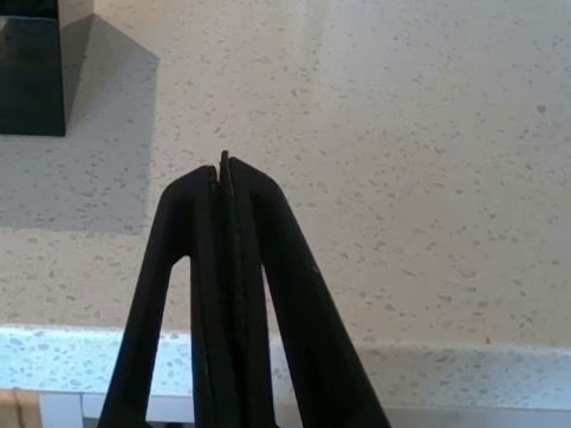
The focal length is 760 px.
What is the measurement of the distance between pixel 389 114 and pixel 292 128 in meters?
0.05

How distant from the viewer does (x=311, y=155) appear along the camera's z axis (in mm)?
358

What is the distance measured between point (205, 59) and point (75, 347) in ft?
0.64

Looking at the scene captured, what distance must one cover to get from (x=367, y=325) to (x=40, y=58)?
6.86 inches

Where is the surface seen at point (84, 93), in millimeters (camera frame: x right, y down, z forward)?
(-101, -60, 369)

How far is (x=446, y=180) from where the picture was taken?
35.9 cm

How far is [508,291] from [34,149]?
210 mm

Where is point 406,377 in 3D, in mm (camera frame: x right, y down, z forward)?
(44, 62, 296)

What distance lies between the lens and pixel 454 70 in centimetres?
43.0

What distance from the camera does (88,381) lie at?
28.1 centimetres

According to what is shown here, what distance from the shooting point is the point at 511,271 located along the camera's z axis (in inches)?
12.73

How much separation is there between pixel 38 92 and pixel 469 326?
0.20 m

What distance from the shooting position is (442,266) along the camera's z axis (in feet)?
1.05

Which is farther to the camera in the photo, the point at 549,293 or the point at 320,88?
the point at 320,88

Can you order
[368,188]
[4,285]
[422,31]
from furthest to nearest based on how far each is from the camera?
1. [422,31]
2. [368,188]
3. [4,285]

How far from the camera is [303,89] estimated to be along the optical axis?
39.7 cm

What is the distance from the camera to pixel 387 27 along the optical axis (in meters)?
0.46

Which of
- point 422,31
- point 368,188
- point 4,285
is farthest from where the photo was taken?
point 422,31

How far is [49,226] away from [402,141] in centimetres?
17.4

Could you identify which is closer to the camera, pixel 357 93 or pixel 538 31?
pixel 357 93

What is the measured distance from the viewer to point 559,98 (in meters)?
0.42

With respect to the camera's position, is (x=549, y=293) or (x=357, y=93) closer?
(x=549, y=293)

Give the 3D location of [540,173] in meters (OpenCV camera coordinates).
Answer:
(0.116, -0.019, 0.374)
